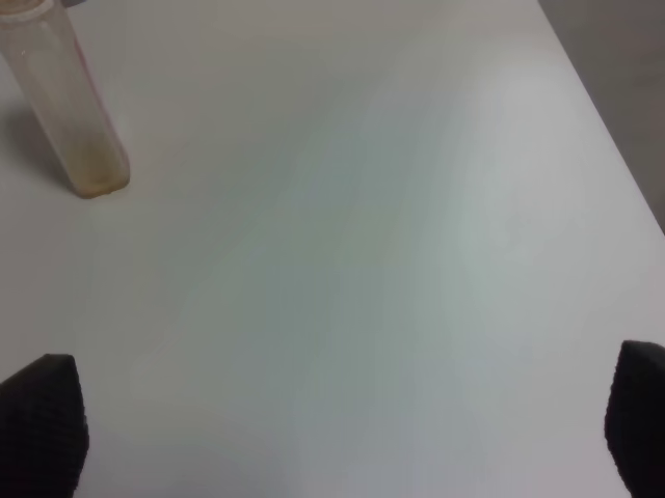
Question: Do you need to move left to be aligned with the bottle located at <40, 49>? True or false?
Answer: True

